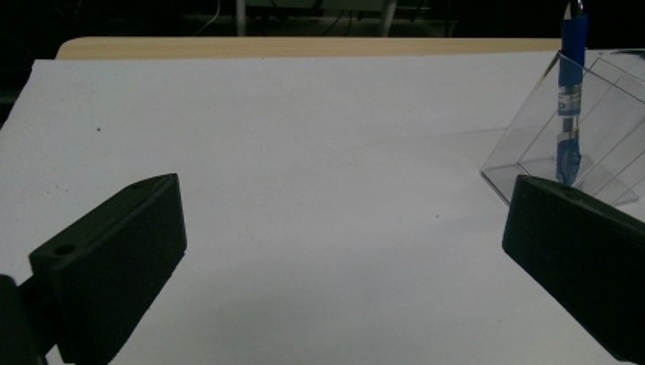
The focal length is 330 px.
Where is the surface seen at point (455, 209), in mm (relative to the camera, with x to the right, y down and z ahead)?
(97, 19, 240)

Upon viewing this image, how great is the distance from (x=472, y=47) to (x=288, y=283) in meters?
0.482

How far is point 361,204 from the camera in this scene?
0.230 m

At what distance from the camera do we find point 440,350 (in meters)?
0.168

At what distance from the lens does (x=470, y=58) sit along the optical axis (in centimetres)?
43.0

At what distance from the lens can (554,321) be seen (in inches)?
7.42

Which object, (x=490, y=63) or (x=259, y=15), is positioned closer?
(x=490, y=63)

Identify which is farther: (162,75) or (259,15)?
(259,15)

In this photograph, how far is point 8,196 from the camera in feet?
0.632

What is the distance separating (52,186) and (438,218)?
0.251 m

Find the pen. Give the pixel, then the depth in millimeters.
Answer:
(569,98), 208 millimeters

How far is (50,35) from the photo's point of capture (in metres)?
1.108

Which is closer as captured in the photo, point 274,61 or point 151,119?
point 151,119

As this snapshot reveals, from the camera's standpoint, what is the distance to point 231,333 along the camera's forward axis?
0.159 metres

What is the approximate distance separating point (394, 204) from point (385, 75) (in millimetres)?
189

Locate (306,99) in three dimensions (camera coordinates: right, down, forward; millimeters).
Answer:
(-15, -78, 309)

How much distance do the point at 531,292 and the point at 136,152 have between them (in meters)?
0.276

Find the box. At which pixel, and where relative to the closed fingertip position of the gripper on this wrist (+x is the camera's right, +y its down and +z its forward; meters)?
(607, 137), offset (0.165, -0.030, 0.089)

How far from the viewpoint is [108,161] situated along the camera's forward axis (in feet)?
0.731
